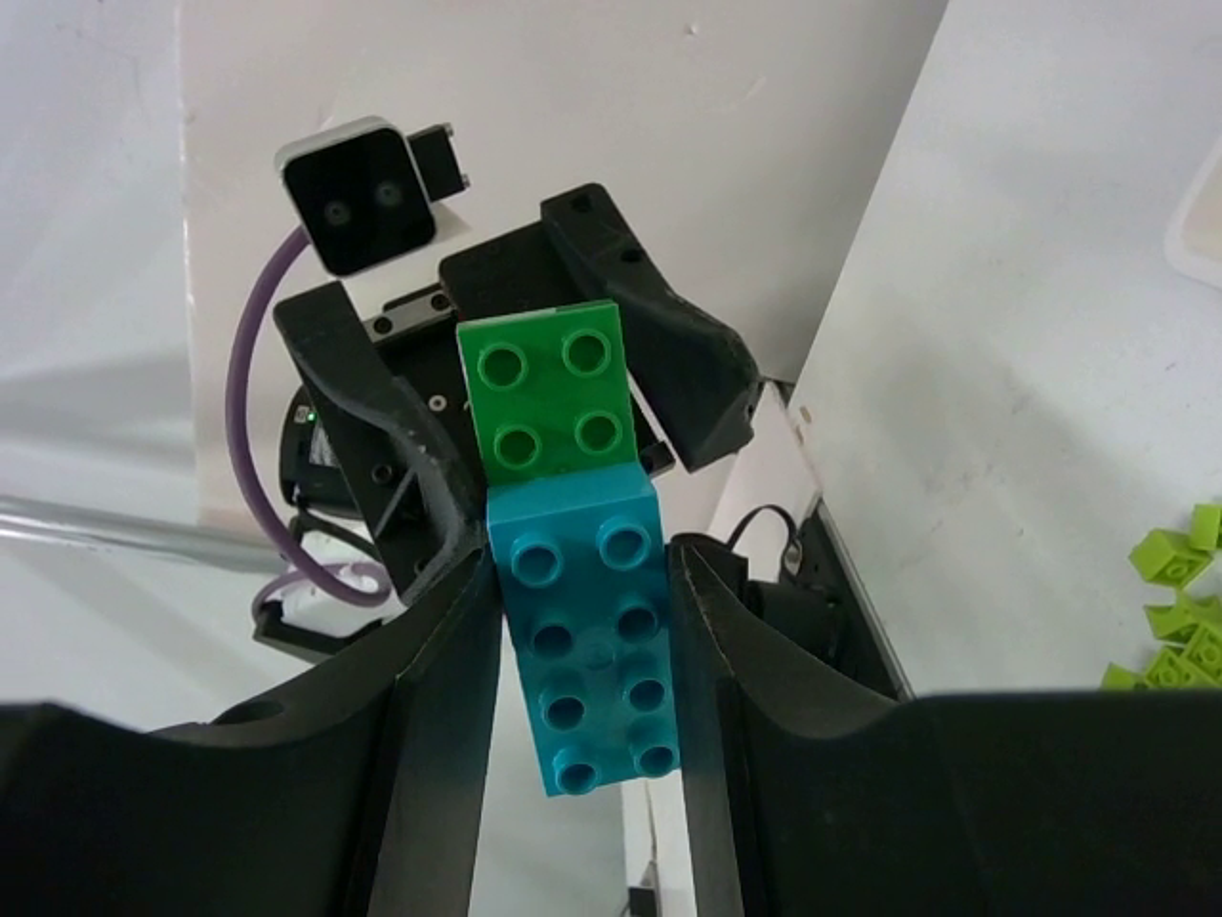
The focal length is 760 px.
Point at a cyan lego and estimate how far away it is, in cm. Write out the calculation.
Location: (583, 650)
Endpoints: (565, 476), (619, 781)
Size in the image = √((619 − 565)² + (781 − 476)²) = 310 px
True size ≈ 6.5 cm
Depth = focal length × true size ÷ size in the image = 760 × 6.5 ÷ 310 = 15.9 cm
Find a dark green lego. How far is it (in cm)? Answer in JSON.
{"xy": [554, 392], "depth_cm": 14.8}
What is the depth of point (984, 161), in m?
0.443
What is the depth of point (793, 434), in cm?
65.4
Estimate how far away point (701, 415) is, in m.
0.188
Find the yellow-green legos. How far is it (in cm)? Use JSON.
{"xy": [1173, 612], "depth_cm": 25.2}
